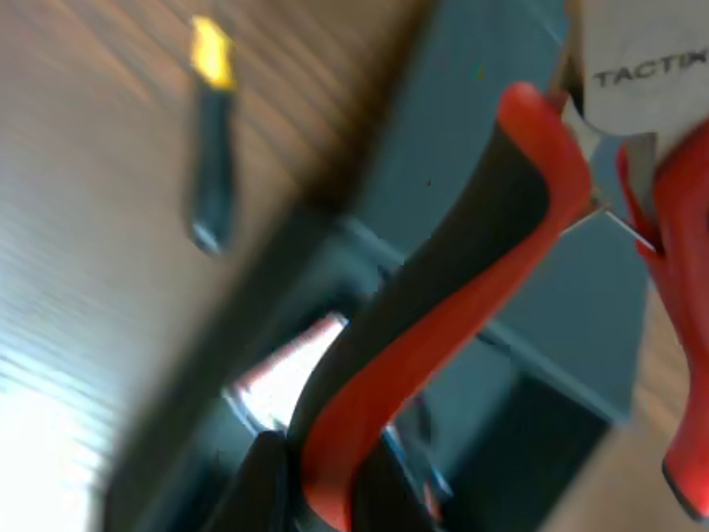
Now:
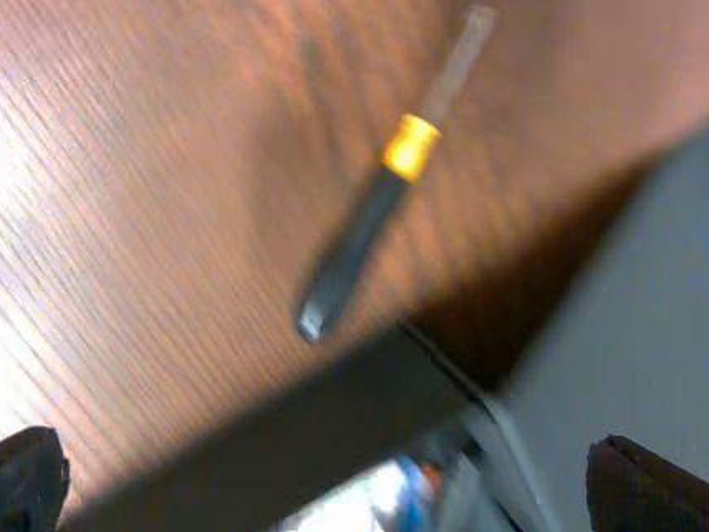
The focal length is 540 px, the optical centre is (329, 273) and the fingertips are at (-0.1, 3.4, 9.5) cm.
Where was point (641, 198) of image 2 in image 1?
[442, 4]
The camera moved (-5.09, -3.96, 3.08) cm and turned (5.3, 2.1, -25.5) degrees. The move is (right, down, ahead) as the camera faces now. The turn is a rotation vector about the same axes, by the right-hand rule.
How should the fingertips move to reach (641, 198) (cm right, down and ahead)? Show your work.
In image 1: (442, 4)
Lens distortion: small
With the camera's turn undone = (442, 4) rotated by (-5.3, -2.1, 25.5) degrees = (508, 131)
Parallax in x = 508 - 641 = -133 px
Pixels from centre = 508 - 329 = 179 px
Depth = (focal length × move right - pixels from centre × move ahead) / parallax = (540 × (-5.09) - 179 × 3.08) / (-133) = (-2748.6 - 551.32) / (-133) = -3299.92 / (-133) = 24.8 cm
Right of the camera ≈ 14.5 cm
Down from the camera ≈ -3.5 cm
Offset = (right, down, depth) - fingertips = (14.5, -3.5, 24.8) - (-0.1, 3.4, 9.5) = (14.6, -6.9, 15.3) cm
Between the fingers? no
